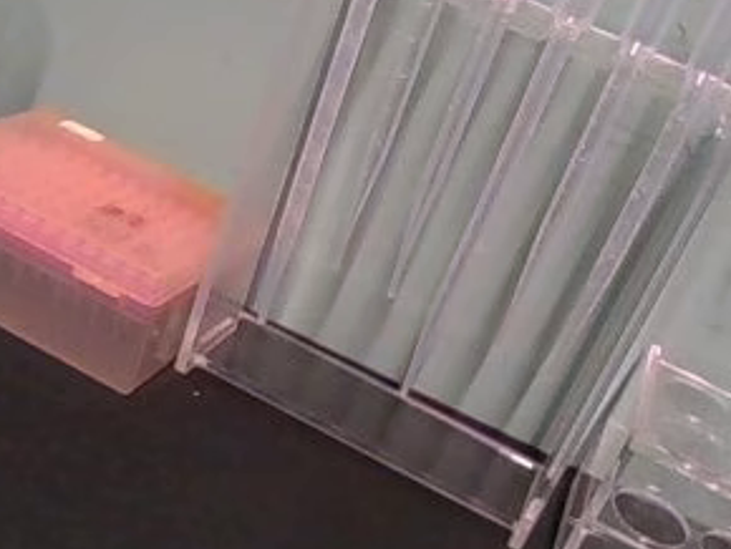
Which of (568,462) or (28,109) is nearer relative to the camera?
(568,462)

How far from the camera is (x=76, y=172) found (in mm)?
408

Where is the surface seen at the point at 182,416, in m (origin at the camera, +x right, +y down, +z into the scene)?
(-0.069, 0.054, 0.377)

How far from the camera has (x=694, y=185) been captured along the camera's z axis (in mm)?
327

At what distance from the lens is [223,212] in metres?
0.415

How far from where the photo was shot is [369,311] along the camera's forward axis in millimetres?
442

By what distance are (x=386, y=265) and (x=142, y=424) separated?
4.98 inches

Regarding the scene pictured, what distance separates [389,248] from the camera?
42.9cm

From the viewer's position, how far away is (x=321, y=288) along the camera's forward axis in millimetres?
446

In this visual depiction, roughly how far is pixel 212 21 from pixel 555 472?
0.232 meters

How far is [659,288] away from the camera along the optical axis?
34.6 cm

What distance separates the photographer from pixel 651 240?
0.384 meters

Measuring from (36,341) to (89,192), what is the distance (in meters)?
0.062

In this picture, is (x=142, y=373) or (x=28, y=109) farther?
(x=28, y=109)

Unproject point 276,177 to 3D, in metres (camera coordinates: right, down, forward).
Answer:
(-0.038, -0.042, 0.431)

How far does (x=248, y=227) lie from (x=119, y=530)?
0.147 m

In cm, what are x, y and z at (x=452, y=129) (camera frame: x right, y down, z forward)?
(3.5, -5.8, 40.0)

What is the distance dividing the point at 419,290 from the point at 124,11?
0.176m

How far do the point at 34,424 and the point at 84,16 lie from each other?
0.190 metres

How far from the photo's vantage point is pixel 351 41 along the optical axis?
1.311 feet
